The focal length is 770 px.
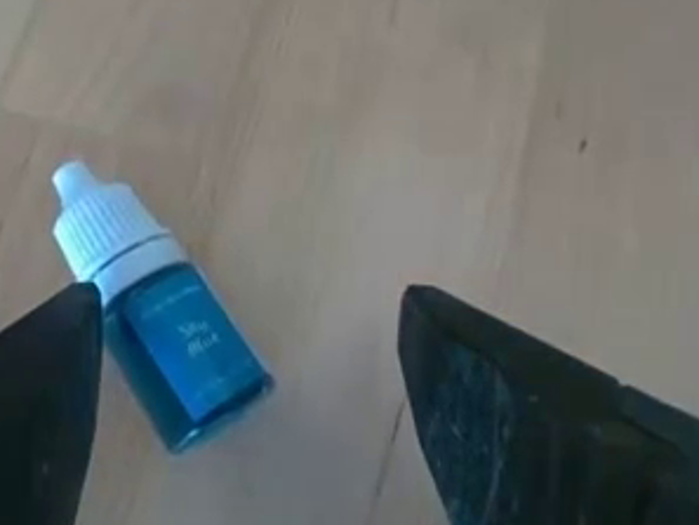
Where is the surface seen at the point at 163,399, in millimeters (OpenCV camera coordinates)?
(-27, 20, 108)

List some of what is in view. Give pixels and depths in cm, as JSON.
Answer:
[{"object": "white cap", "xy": [111, 229], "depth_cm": 11.3}]

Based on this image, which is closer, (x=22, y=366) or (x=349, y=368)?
(x=22, y=366)

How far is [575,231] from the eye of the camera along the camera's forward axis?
0.452ft

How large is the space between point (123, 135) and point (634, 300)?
91 millimetres

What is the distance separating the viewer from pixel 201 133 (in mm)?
134

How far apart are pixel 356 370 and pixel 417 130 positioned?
4.4cm

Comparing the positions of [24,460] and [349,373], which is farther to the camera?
[349,373]

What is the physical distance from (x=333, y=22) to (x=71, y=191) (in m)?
0.059

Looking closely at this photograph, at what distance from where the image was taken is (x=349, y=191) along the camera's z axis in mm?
135

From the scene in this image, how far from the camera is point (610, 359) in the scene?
0.134 meters

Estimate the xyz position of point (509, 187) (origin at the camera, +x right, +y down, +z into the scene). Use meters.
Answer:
(0.027, -0.013, 0.138)

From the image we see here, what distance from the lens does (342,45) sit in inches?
5.56

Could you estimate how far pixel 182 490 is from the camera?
0.120m

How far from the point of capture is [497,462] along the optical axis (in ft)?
0.282

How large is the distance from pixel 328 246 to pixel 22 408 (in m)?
0.073

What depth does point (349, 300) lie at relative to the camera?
131 mm

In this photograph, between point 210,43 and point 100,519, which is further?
point 210,43
